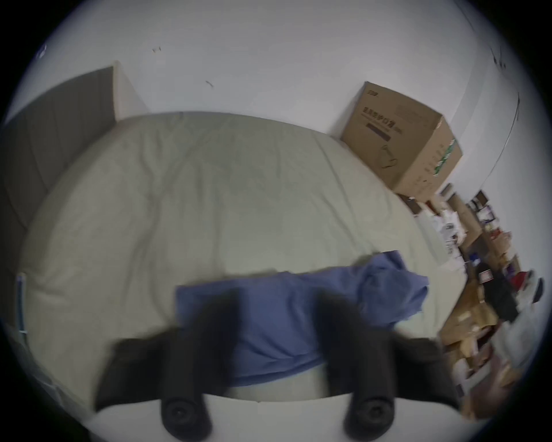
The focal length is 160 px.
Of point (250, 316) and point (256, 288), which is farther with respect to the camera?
point (256, 288)

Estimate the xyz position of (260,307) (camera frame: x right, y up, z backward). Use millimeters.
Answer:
(-22, -122, -212)

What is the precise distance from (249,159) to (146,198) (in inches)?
12.17

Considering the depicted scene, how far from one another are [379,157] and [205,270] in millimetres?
965

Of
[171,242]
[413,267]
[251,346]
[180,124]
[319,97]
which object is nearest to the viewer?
[251,346]

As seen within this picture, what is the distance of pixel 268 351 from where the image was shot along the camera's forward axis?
0.175 metres

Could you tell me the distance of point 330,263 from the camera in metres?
0.303

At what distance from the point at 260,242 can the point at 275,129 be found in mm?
665

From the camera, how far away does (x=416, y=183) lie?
668mm

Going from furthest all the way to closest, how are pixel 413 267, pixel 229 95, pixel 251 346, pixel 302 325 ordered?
pixel 229 95
pixel 413 267
pixel 302 325
pixel 251 346

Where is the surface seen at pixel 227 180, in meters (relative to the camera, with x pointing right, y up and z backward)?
(-0.119, 0.101, -0.380)

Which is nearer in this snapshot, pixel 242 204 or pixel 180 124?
pixel 242 204

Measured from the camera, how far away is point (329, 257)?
12.29 inches

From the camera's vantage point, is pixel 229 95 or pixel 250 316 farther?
pixel 229 95

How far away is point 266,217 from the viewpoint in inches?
13.18

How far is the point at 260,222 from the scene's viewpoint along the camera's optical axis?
0.323 metres

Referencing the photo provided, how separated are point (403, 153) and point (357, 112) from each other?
1.577 ft

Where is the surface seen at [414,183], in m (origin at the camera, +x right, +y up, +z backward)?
(0.753, 0.208, -0.670)

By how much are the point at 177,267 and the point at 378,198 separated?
679 mm

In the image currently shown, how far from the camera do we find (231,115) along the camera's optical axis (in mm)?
754

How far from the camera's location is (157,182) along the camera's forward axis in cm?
31.4

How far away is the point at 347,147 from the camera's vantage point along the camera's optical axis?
0.947 meters

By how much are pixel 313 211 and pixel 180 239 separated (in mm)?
297
